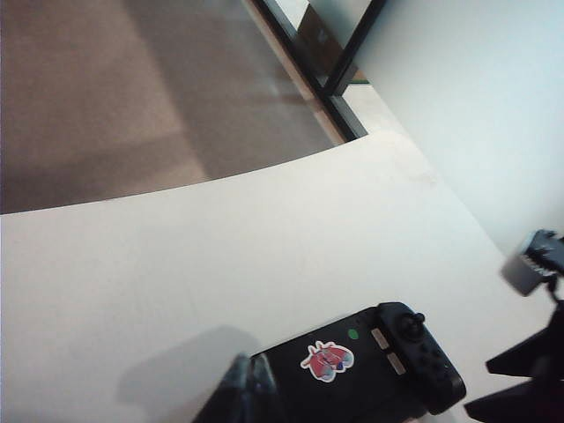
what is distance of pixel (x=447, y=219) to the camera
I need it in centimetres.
I'd say 56.9 cm.
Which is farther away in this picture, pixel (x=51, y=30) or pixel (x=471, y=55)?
The more distant is pixel (x=51, y=30).
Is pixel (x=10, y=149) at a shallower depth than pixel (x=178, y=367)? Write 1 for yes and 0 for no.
0
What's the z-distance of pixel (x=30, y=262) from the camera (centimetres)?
The camera is 33.4 cm from pixel (x=30, y=262).
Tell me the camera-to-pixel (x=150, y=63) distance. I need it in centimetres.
Looks like 158.0 cm.
